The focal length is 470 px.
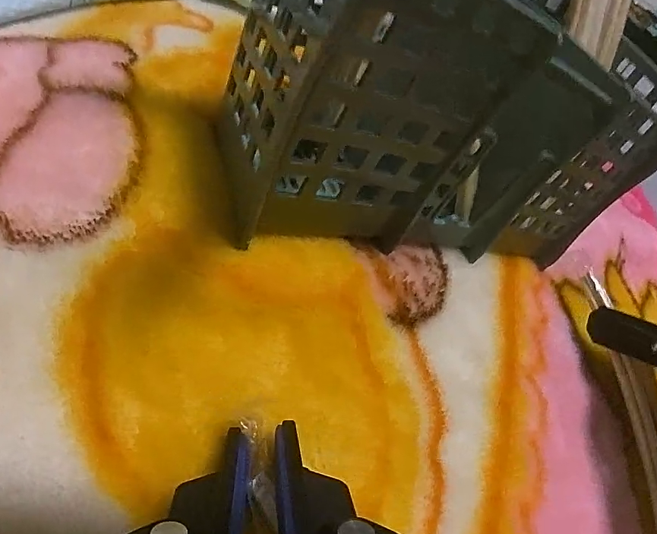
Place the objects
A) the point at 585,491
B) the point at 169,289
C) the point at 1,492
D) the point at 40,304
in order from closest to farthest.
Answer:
the point at 1,492 < the point at 40,304 < the point at 169,289 < the point at 585,491

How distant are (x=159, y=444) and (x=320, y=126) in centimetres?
9.4

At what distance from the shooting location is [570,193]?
190 millimetres

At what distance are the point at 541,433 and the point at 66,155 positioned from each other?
208 millimetres

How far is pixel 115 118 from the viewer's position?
0.534 feet

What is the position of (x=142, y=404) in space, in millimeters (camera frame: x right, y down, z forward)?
(-47, 35, 109)

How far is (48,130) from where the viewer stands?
146 millimetres

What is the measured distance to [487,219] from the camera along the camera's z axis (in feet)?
0.620

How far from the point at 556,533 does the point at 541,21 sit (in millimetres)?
172

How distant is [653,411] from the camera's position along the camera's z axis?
0.186 m

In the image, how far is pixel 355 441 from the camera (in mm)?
130

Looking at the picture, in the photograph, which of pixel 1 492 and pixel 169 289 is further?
pixel 169 289

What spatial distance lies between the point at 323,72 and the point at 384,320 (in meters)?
0.086

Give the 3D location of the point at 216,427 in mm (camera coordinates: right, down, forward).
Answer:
(-29, 42, 115)

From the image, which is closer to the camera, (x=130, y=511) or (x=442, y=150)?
(x=130, y=511)

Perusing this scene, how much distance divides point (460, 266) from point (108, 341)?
0.145 meters

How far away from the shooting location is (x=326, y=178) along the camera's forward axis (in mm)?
145

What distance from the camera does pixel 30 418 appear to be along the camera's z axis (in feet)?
0.307

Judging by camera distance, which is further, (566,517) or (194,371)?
(566,517)

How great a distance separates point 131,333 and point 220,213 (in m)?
0.055

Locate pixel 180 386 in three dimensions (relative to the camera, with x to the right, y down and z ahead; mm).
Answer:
(-39, 31, 117)

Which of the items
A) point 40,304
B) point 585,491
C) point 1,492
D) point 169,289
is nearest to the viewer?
point 1,492

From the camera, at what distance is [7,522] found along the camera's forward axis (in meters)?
0.077
